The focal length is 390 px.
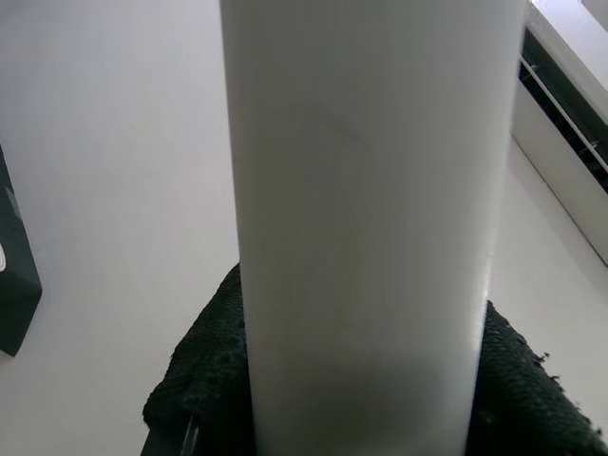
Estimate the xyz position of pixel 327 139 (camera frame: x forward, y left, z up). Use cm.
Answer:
(5.6, -0.3, 1.3)

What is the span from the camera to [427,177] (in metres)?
0.06

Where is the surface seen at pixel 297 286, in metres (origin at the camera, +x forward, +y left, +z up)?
(0.058, 0.001, -0.009)

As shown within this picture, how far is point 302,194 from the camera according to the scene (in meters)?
0.06

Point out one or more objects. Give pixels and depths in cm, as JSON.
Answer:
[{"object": "tube", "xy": [370, 219], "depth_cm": 5.8}]

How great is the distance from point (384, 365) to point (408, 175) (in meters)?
0.03

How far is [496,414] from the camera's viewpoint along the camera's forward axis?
0.193ft

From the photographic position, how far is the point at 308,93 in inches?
2.16

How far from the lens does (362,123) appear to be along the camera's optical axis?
0.181 feet

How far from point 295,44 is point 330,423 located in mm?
56

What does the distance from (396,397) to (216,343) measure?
2.9cm

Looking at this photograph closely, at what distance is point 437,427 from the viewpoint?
0.190 ft

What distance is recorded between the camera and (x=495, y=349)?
0.06m

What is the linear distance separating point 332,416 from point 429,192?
0.04 m

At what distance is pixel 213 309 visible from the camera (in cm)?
7.1
